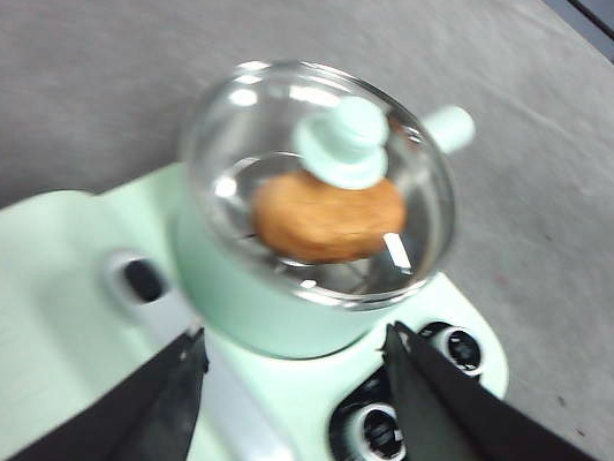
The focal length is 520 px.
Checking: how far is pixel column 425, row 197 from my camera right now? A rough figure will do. 13 in or so.
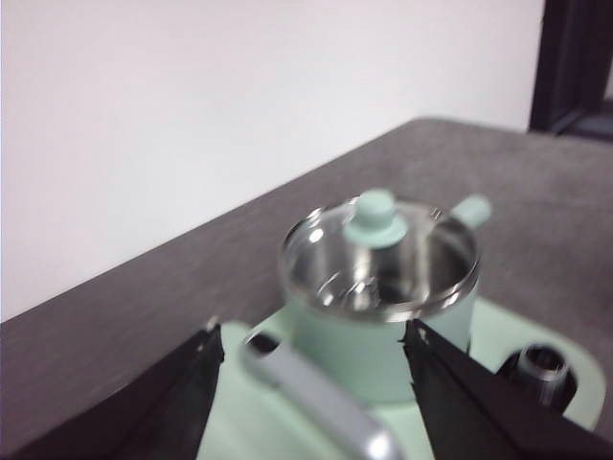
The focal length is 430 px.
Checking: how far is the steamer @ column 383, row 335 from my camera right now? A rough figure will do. 12 in or so.
